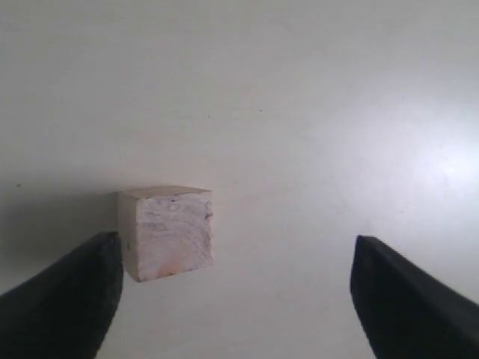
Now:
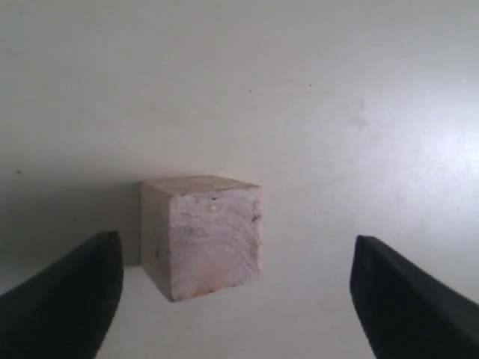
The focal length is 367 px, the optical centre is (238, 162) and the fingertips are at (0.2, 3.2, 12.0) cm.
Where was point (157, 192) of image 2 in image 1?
[128, 197]
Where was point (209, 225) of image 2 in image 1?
[169, 221]
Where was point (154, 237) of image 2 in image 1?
[126, 234]
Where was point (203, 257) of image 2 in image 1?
[164, 247]
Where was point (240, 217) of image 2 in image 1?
[195, 215]
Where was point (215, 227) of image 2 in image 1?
[174, 223]
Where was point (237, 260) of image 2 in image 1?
[193, 249]
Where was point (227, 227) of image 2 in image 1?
[184, 223]
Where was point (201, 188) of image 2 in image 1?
[163, 193]
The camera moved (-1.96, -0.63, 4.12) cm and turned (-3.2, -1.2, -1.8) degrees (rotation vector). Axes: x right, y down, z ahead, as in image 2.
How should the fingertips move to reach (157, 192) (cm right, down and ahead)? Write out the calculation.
In image 1: (128, 197)
Lens distortion: small
Corrected for the turn = (128, 197) rotated by (3.2, 1.2, 1.8) degrees = (136, 173)
Parallax in x = 136 − 157 = -21 px
Pixels from centre = 136 − 238 = -102 px
Depth = (focal length × move right − pixels from centre × move ahead) ÷ parallax = (367 × (-1.96) − (-102) × 4.12) ÷ (-21) = (-719.32 − (-420.24)) ÷ (-21) = -299.08 ÷ (-21) = 14.2 cm
Right of the camera = (x − centre x) × depth ÷ focal length = (157 − 238) × 14.2 ÷ 367 = -3.1 cm
Down from the camera = (y − centre y) × depth ÷ focal length = (192 − 162) × 14.2 ÷ 367 = 1.2 cm
Offset = (right, down, depth) − fingertips = (-3.1, 1.2, 14.2) − (0.2, 3.2, 12.0) = (-3.3, -2.0, 2.2) cm
Is that point where the fingertips would close? no
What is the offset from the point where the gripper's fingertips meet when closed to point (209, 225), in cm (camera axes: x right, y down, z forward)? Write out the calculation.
In image 1: (169, 221)
Lens distortion: small
Corrected for the turn = (169, 221) rotated by (3.2, 1.2, 1.8) degrees = (176, 198)
Parallax in x = 176 − 209 = -33 px
Pixels from centre = 176 − 238 = -62 px
Depth = (focal length × move right − pixels from centre × move ahead) ÷ parallax = (367 × (-1.96) − (-62) × 4.12) ÷ (-33) = (-719.32 − (-255.44)) ÷ (-33) = -463.88 ÷ (-33) = 14.1 cm
Right of the camera = (x − centre x) × depth ÷ focal length = (209 − 238) × 14.1 ÷ 367 = -1.1 cm
Down from the camera = (y − centre y) × depth ÷ focal length = (225 − 162) × 14.1 ÷ 367 = 2.4 cm
Offset = (right, down, depth) − fingertips = (-1.1, 2.4, 14.1) − (0.2, 3.2, 12.0) = (-1.3, -0.8, 2.1) cm
Is that point where the fingertips would close? no
